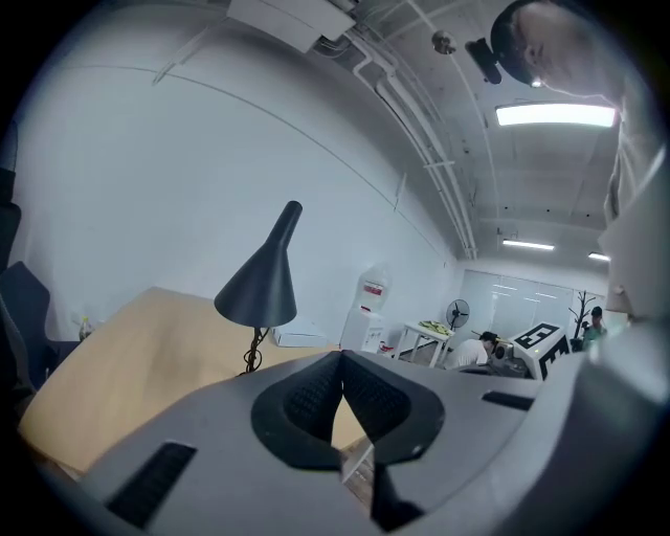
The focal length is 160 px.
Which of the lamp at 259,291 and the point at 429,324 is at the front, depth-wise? the lamp at 259,291
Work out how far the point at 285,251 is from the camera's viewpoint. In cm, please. 30.1 centimetres
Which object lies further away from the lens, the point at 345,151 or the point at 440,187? the point at 440,187
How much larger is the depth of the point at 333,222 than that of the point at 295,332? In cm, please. 66.4 centimetres
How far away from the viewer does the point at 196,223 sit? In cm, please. 75.1 centimetres
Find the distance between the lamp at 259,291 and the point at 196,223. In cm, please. 94.6 centimetres
